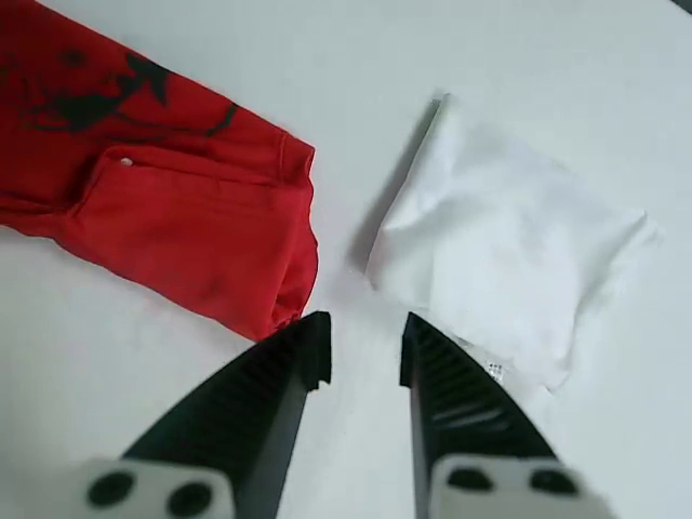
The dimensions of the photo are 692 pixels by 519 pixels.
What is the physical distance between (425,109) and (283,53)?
0.096m

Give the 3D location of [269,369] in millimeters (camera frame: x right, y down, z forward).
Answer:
(-19, 24, 109)

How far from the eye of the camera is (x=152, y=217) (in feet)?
0.836

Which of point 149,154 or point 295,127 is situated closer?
point 149,154

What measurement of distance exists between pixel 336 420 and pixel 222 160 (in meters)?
0.170

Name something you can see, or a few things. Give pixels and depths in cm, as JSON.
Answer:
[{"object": "white shirt", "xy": [508, 261], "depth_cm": 31.0}]

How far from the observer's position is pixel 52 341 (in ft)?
0.880

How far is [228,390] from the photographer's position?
3.94 inches

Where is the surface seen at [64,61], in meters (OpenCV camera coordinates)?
(-0.155, -0.106, 0.259)

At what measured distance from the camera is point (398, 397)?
31.3cm

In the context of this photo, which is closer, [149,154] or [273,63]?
[149,154]

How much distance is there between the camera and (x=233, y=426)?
0.295ft

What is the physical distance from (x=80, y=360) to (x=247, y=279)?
0.106 m

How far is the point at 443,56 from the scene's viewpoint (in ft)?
1.057

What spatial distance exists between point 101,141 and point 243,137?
0.243ft

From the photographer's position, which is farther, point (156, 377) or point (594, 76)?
point (594, 76)

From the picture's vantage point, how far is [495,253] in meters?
0.307

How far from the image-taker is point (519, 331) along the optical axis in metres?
0.303
